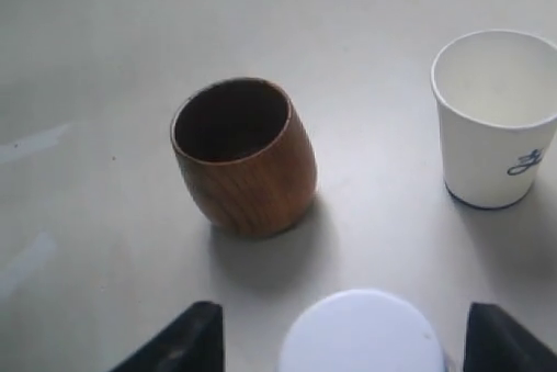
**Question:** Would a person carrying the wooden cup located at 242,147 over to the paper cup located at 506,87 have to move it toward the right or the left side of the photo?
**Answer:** right

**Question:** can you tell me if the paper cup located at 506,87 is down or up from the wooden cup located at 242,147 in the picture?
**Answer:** up

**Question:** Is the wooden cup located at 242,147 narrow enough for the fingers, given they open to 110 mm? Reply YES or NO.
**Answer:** YES.

